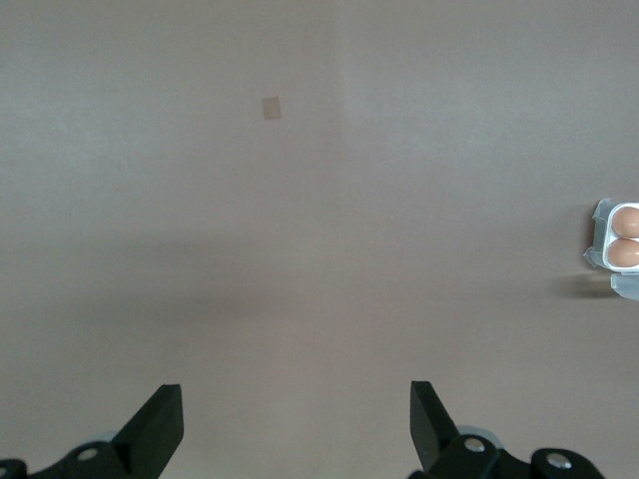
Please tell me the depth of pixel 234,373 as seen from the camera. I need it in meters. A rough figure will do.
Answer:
0.61 meters.
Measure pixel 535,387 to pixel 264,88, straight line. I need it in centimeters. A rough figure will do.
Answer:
62 centimeters.
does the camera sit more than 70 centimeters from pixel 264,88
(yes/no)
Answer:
No.
